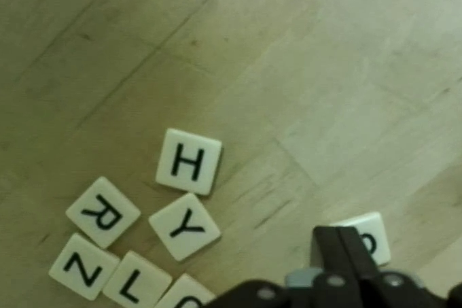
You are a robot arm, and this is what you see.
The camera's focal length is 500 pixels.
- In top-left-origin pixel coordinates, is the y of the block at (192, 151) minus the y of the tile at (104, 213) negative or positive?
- negative
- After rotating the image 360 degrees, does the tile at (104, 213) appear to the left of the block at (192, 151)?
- yes
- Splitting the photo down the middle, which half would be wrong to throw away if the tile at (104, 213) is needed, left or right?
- left
